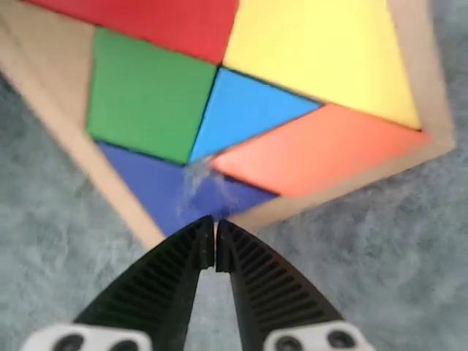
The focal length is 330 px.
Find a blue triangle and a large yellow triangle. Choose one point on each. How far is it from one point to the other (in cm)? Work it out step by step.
Blue triangle: at (246, 107), depth ~ 11.7 cm
Large yellow triangle: at (329, 50), depth ~ 10.8 cm
Offset across the image ~ 3.2 cm
Depth offset = 11.7 - 10.8 = 0.9 cm
Straight-line distance = sqrt(offset across the image**2 + depth offset**2) = sqrt(3.2**2 + 0.9**2) = 3.3 cm
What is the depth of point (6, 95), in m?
0.119
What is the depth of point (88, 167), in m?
0.125
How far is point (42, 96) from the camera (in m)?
0.113
